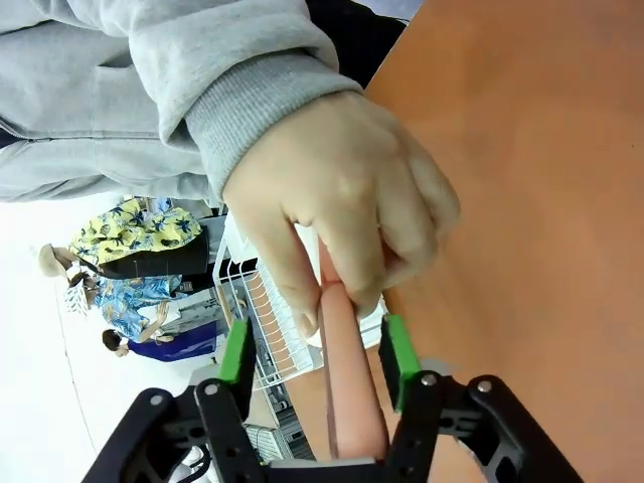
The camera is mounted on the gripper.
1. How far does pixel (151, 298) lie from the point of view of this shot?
approximately 205.9 centimeters
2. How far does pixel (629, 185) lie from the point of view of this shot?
approximately 22.4 centimeters
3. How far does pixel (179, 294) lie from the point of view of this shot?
approximately 226.2 centimeters
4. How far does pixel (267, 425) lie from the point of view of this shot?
approximately 185.8 centimeters
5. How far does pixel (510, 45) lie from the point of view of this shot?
approximately 28.5 centimeters
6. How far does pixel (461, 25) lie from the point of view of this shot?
approximately 32.5 centimeters
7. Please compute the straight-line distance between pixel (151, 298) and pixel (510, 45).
approximately 222.3 centimeters
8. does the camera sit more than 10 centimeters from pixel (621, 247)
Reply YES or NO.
YES
